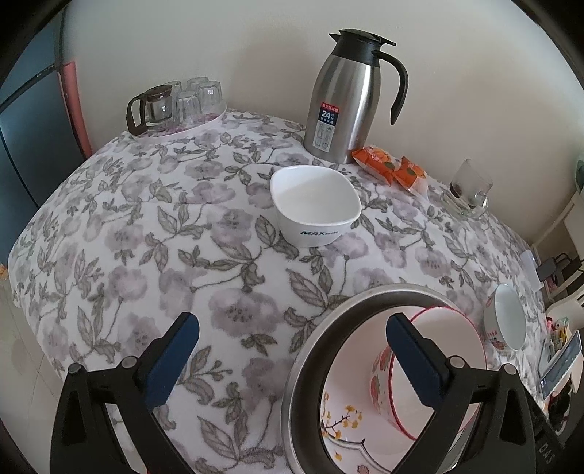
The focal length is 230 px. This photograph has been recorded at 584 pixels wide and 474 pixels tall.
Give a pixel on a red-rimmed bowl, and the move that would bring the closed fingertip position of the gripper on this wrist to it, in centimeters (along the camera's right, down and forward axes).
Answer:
(456, 346), offset (15.4, 5.4, 2.2)

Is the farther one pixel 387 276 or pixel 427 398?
pixel 387 276

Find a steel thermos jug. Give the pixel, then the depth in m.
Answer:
(346,98), 0.315 m

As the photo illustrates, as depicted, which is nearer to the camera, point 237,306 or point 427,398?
point 427,398

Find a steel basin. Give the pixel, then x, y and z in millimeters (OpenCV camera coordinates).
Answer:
(303, 364), at (9, 87, 155)

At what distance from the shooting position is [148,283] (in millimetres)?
235

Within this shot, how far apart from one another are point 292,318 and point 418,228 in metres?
0.27

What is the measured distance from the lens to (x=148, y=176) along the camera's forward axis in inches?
13.41

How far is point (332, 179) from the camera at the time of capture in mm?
300

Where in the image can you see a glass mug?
(469,188)

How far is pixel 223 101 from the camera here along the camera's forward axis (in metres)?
0.48

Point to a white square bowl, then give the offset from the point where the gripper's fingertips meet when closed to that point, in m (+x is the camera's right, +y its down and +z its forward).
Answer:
(313, 196), offset (0.033, -0.115, 0.193)

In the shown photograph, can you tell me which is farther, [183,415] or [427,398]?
[183,415]

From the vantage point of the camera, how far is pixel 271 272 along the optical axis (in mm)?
268

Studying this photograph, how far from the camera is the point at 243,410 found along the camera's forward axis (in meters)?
0.18

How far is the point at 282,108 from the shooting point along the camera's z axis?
51.4 cm

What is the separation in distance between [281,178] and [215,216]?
0.11 meters

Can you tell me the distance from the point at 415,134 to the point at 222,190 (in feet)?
1.54

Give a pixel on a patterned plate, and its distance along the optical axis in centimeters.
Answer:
(343, 419), 15.0 centimeters

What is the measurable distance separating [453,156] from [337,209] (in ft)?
1.38

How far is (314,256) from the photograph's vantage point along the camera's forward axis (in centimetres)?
28.8

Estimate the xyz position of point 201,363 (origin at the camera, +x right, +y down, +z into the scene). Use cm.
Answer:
(-9.3, 11.7, 19.7)

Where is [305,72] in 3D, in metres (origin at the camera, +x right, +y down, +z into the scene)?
(0.035, -0.437, 0.420)
